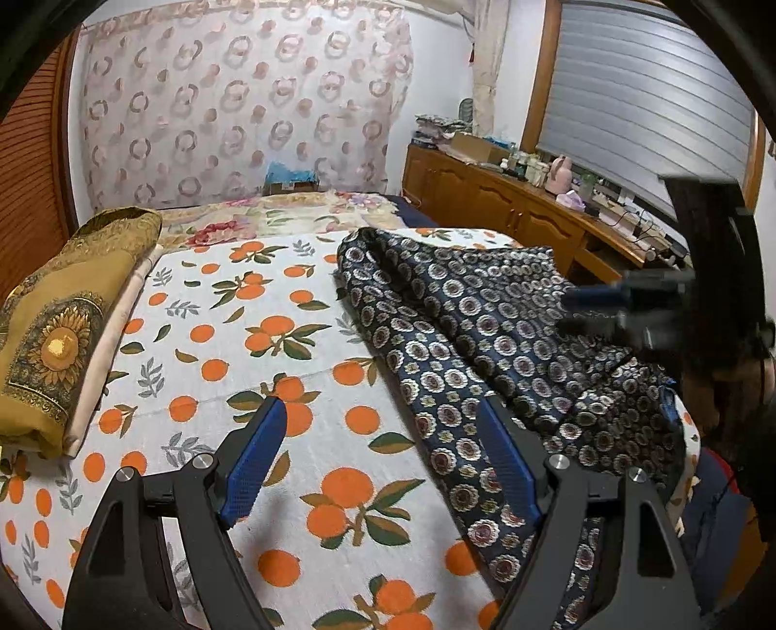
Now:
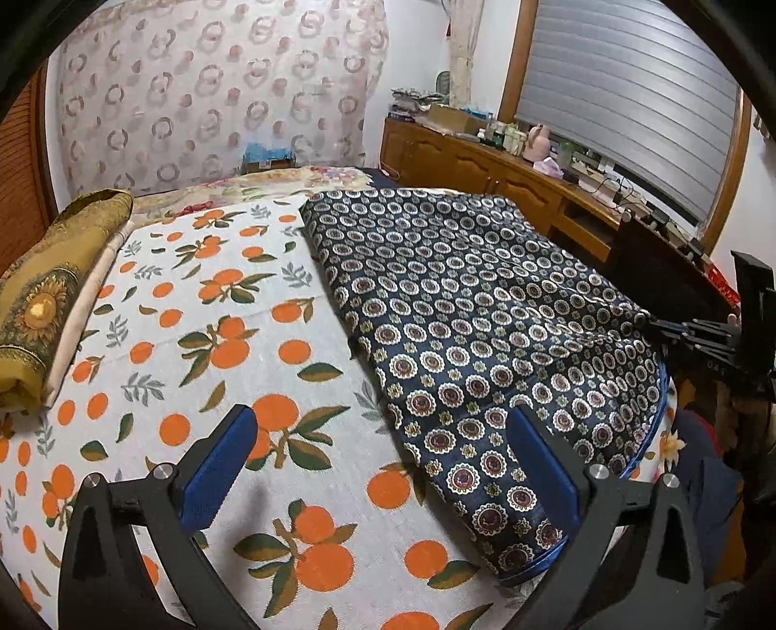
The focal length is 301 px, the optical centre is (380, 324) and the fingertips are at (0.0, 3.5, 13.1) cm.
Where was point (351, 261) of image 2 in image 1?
[400, 320]
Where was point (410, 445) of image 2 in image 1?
[487, 521]
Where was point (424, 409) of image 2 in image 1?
[497, 487]
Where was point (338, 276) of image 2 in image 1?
[390, 337]
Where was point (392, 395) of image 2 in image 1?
[465, 475]
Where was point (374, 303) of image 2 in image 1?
[430, 376]
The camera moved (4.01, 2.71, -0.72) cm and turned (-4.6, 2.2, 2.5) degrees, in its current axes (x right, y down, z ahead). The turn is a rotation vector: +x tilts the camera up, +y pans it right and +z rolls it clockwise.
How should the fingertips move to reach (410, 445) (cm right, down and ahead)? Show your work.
In image 1: (487, 521)
Lens distortion: too large to triangulate
Depth by eye ≈ 14.4 cm
Right of the camera ≈ 1.5 cm
Down from the camera ≈ 6.2 cm
From the fingertips = (right, down, depth) − fingertips = (1.5, 6.2, 14.4) − (0.0, 3.5, 13.1) = (1.5, 2.7, 1.3) cm
Between the fingers? no
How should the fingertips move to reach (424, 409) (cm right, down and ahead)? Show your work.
In image 1: (497, 487)
Lens distortion: too large to triangulate
Depth by eye ≈ 15.8 cm
Right of the camera ≈ 2.4 cm
Down from the camera ≈ 4.6 cm
From the fingertips = (right, down, depth) − fingertips = (2.4, 4.6, 15.8) − (0.0, 3.5, 13.1) = (2.4, 1.1, 2.7) cm
Between the fingers? no
